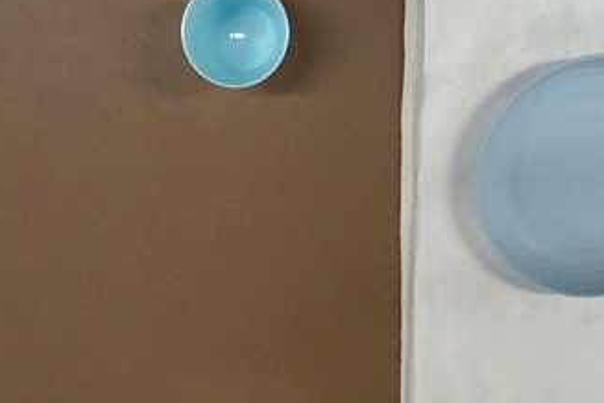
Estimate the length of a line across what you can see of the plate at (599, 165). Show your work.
Real size ≈ 19.7 cm
Opposite edges: (597, 56), (597, 294)
Size in pixels = 294 - 56 = 238 px
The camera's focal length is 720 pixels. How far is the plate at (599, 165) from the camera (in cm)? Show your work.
Depth = focal length × real size / size in pixels = 720 × 19.7 / 238 = 59.6 cm
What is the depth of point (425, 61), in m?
0.583
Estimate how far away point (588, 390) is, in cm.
64.2
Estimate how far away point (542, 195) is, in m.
0.600
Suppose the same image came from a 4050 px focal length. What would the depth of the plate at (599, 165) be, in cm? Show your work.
Depth = focal length × real size / size in pixels = 4050 × 19.7 / 238 = 335.2 cm
